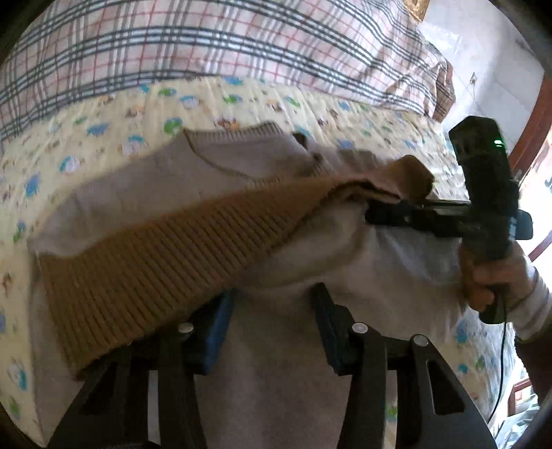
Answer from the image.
Which one is deeper in the image, the spot at pixel x=428, y=230 or the spot at pixel x=110, y=128? When the spot at pixel x=110, y=128 and the spot at pixel x=428, y=230 are compared by camera distance, the farther is the spot at pixel x=110, y=128.
Which is the more distant of the spot at pixel x=386, y=256 and the spot at pixel x=419, y=92? Comparing how far the spot at pixel x=386, y=256 and the spot at pixel x=419, y=92 are from the camera, the farther is the spot at pixel x=419, y=92.
Find the yellow cartoon-print sheet and give the pixel. (Use "missing" if it's out of view.) x=114, y=121
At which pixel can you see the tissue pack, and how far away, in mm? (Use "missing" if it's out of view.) missing
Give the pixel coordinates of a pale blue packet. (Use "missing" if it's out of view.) missing
